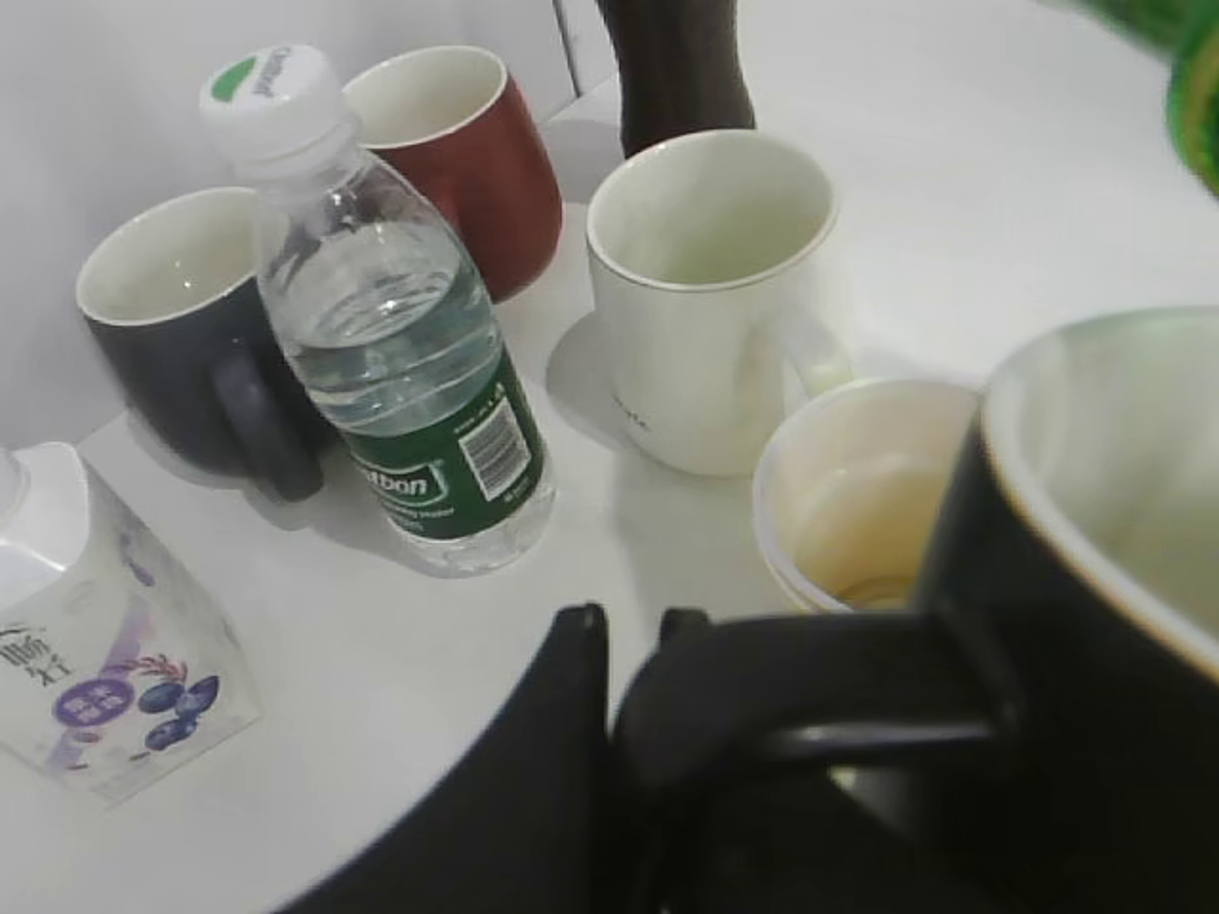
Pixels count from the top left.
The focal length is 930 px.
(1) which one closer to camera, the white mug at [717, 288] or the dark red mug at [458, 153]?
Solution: The white mug
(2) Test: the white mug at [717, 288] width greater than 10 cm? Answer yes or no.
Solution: No
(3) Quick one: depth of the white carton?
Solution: 24.4 cm
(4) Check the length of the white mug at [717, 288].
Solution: 11.7 cm
